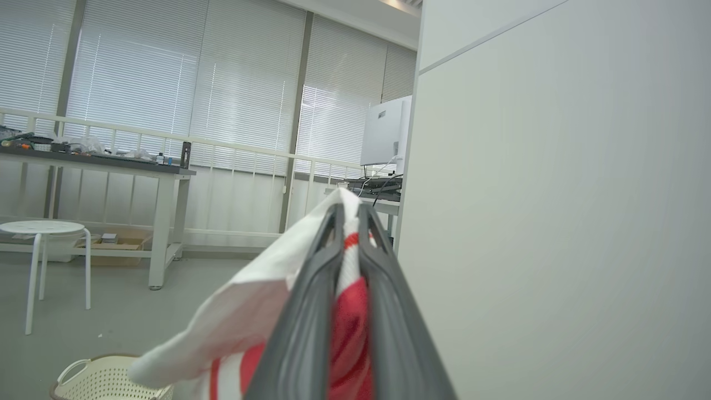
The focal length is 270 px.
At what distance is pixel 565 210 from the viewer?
55.3 cm

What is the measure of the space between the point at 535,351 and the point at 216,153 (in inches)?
104.63

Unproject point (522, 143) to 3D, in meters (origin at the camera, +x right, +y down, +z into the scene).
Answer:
(0.412, -0.132, 0.659)

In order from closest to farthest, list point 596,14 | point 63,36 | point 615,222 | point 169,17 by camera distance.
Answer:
point 615,222 → point 596,14 → point 63,36 → point 169,17

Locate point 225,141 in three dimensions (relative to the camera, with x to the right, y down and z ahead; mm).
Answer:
(-1200, -517, 2526)

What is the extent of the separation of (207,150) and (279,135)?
672mm

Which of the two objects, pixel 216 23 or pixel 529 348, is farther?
pixel 216 23

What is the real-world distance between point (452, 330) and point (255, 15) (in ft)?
9.626

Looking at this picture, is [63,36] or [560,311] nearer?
[560,311]

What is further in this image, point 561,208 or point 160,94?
point 160,94

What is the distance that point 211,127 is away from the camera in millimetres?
2476

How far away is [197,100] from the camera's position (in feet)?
7.933

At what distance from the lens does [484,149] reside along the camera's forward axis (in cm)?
75.1

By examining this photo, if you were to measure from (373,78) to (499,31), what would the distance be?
232.9cm

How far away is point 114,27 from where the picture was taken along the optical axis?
2.107 m

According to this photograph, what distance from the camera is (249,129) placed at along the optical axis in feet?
8.524

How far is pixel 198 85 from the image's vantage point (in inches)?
94.88

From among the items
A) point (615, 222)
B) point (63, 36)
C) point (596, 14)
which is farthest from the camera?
point (63, 36)

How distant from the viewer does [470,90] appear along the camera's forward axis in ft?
2.719

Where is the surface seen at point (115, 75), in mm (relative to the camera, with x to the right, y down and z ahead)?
(-1964, -1002, 2165)

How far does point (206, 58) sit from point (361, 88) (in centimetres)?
151.9

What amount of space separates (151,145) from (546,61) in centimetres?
273.1

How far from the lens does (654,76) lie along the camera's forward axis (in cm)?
45.9
